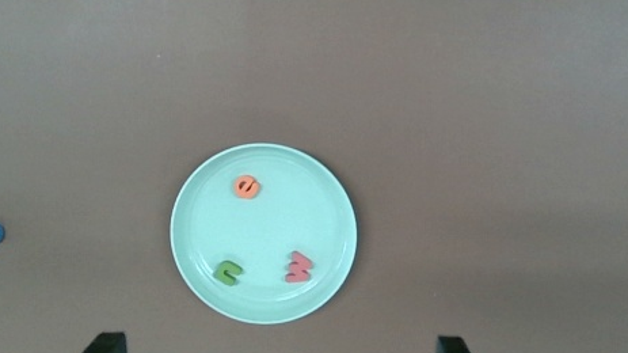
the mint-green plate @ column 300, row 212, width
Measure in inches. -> Roughly 7.8 inches
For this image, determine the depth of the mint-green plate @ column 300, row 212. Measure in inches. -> Roughly 22.5 inches
